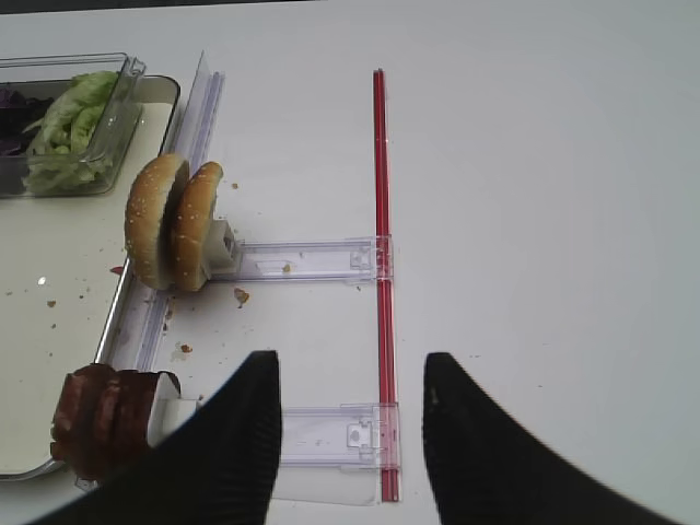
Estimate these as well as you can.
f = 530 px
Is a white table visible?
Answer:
Yes
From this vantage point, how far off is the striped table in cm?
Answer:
I don't see any striped table in this image.
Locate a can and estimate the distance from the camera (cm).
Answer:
I don't see a can.
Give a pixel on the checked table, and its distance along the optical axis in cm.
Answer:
I can't spot any checked table.
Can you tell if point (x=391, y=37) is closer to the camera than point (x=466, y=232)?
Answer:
No
